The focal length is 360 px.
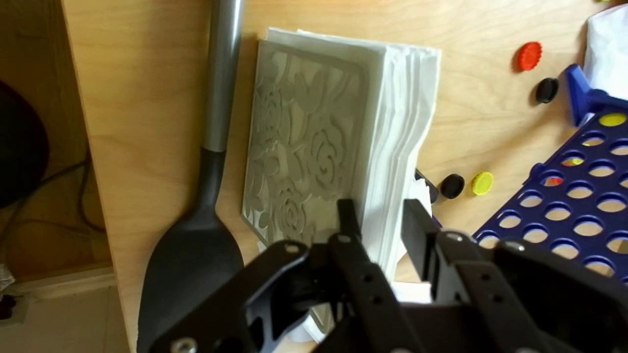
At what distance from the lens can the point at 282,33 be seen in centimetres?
24.5

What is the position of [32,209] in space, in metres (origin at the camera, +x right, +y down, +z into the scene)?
(-0.730, 0.079, 0.925)

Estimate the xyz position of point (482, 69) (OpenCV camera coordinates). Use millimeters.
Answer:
(183, -121, 398)

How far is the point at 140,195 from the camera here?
28.8 centimetres

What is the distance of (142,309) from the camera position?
11.80 inches

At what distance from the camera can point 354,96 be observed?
164mm

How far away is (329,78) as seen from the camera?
0.600 feet

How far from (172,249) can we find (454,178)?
0.327 metres

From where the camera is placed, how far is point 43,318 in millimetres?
917

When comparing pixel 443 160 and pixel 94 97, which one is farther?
pixel 443 160

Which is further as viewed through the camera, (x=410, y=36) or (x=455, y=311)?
(x=410, y=36)

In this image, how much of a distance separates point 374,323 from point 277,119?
18.9 centimetres

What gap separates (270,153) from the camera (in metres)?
0.266

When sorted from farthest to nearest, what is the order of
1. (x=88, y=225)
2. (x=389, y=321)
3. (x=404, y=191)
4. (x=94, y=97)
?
(x=88, y=225)
(x=94, y=97)
(x=404, y=191)
(x=389, y=321)

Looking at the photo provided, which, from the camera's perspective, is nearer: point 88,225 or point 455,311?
point 455,311

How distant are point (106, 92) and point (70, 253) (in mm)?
966

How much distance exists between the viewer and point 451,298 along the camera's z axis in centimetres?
11.1

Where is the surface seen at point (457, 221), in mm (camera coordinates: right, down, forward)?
(192, 58, 489)

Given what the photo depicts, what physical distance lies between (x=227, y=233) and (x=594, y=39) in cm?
49.6

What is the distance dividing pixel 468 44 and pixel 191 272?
1.157 ft

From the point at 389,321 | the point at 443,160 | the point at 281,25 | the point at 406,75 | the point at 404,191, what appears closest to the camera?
the point at 389,321

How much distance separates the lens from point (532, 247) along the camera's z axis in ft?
0.386

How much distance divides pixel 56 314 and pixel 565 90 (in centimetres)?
119.3
